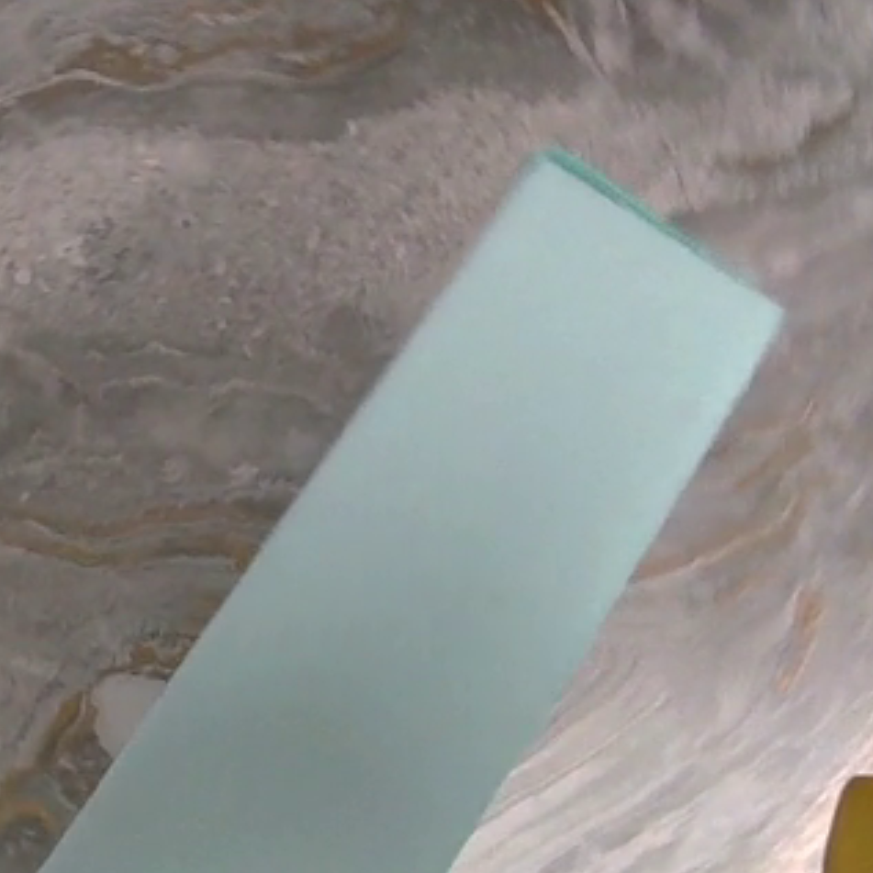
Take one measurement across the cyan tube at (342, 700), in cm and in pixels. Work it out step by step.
Physical size ≈ 4.0 cm
Edge pixels: (219, 616), (489, 801)
Size in the image = √((489 − 219)² + (801 − 616)²) = 327 px
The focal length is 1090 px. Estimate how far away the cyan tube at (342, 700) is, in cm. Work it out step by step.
Depth = focal length × physical size ÷ size in the image = 1090 × 4.0 ÷ 327 = 13.3 cm
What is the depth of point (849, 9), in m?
0.27
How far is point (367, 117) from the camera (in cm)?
26.1
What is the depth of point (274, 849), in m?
0.13
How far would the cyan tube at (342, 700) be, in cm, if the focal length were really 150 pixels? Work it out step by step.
Depth = focal length × physical size ÷ size in the image = 150 × 4.0 ÷ 327 = 1.8 cm
